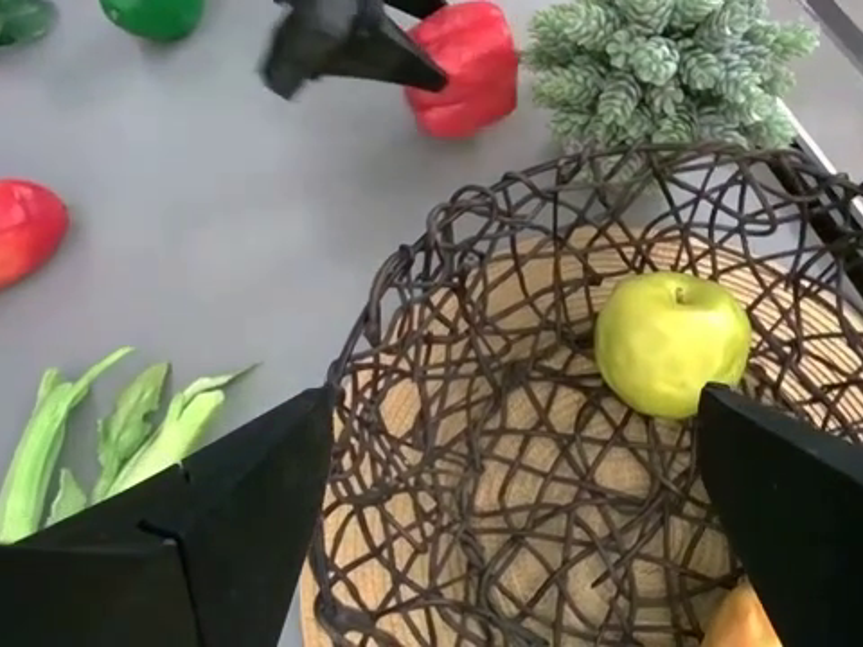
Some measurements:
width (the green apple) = 71 mm.
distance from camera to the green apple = 270 mm.
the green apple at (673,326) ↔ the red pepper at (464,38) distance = 224 mm.
